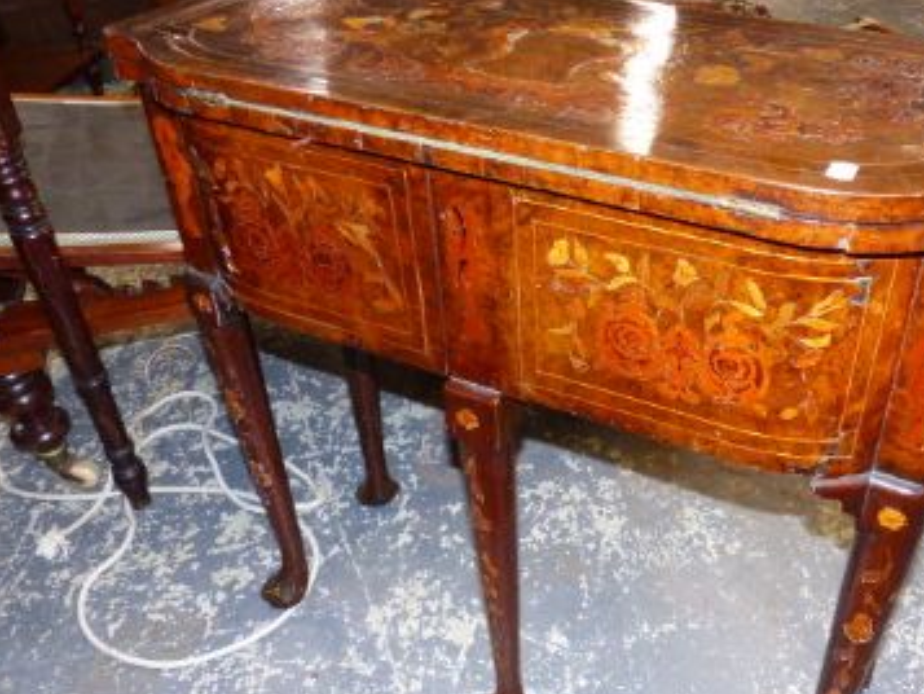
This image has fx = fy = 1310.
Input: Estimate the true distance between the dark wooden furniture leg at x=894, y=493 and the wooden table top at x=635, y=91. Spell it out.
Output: Forty-four centimetres
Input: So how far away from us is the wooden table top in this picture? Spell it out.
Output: One hundred twenty-three centimetres
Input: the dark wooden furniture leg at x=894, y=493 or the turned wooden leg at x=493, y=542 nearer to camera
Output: The dark wooden furniture leg
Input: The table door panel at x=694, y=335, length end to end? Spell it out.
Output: Thirty-three centimetres
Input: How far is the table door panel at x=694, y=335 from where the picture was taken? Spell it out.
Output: One hundred sixteen centimetres
